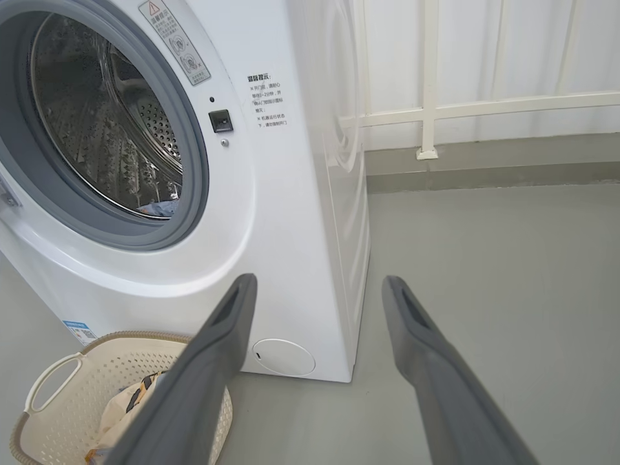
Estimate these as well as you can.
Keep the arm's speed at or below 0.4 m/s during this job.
**Question:** Which one's nearer, the spot at 296,410 or the white railing at 542,103?
**Answer:** The spot at 296,410

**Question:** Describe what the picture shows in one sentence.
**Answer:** A gripper with two grey fingers is in front of a white front-loading washing machine with its drum open, beside a beige basket holding some cloth on a grey floor.

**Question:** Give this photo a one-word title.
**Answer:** Laundry

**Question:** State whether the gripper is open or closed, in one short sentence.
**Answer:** The gripper is open.

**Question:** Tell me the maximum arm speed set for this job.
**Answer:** 0.4 m/s

